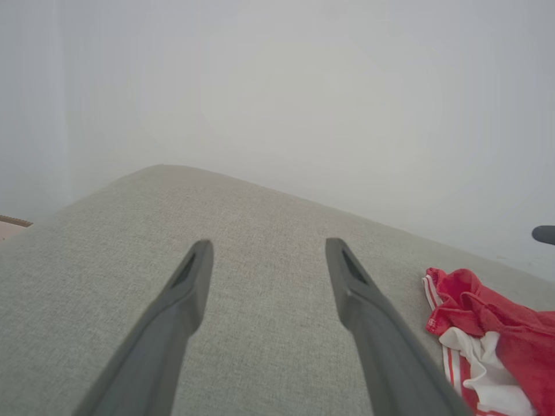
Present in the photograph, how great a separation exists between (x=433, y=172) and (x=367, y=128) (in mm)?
177

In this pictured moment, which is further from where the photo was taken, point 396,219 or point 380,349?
point 396,219

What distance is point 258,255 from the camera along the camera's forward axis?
31.7cm

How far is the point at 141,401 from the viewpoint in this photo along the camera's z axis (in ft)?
0.18

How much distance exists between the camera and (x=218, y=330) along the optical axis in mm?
234

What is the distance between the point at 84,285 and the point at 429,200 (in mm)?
657

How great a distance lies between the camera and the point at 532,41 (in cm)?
46.6

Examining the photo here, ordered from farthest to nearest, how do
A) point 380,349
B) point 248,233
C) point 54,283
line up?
1. point 248,233
2. point 54,283
3. point 380,349

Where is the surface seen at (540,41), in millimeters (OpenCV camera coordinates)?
(456, -287, 464)

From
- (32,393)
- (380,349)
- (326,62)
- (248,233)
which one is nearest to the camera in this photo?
(380,349)

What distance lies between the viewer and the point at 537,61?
482 millimetres

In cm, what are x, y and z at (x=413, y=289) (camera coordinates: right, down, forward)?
(15.1, 9.0, 31.9)

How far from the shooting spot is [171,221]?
0.34 m

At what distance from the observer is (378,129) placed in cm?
58.8

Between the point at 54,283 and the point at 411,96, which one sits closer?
the point at 54,283

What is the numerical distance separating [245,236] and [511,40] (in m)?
0.56

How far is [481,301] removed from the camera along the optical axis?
0.26 m

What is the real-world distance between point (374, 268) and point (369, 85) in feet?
1.24

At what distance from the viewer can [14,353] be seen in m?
0.19

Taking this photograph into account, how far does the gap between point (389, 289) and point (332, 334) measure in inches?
3.86

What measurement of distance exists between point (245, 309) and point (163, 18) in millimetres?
582

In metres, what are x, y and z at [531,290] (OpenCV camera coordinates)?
(0.329, 0.107, 0.364)

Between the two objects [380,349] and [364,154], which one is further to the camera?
[364,154]
